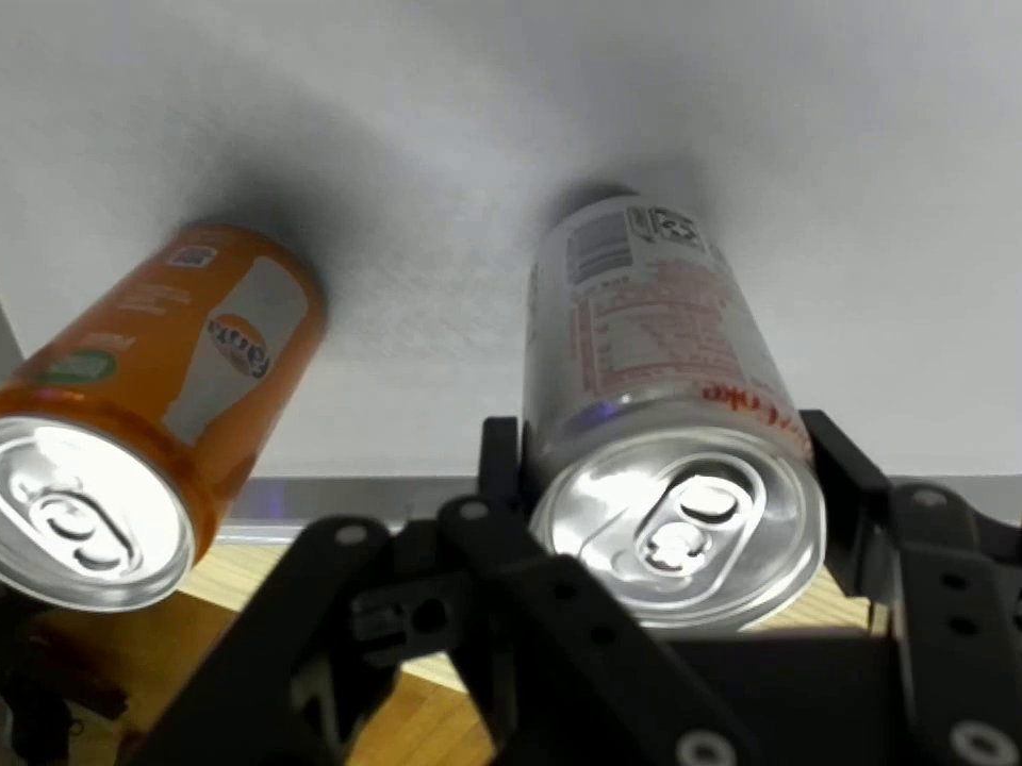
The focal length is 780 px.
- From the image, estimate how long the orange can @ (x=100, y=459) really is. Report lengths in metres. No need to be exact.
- 0.11 meters
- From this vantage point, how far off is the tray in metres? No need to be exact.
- 0.21 meters
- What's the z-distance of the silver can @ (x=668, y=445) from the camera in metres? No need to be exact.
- 0.13 meters
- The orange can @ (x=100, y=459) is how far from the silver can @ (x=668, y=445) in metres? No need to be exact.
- 0.11 meters
